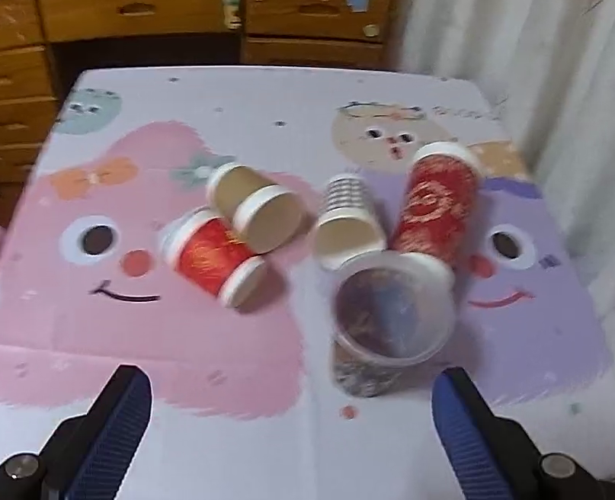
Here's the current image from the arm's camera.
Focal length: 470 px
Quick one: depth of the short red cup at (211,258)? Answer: 428 mm.
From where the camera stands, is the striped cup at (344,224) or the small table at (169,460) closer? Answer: The small table.
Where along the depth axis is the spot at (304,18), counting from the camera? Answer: 1069 mm.
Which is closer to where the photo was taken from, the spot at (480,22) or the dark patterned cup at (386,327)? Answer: The dark patterned cup at (386,327).
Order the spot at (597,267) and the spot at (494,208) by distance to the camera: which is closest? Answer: The spot at (597,267).
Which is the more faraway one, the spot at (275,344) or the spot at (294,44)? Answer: The spot at (294,44).
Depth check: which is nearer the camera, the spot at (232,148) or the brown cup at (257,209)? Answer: The brown cup at (257,209).
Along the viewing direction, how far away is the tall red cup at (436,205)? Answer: 475 mm.
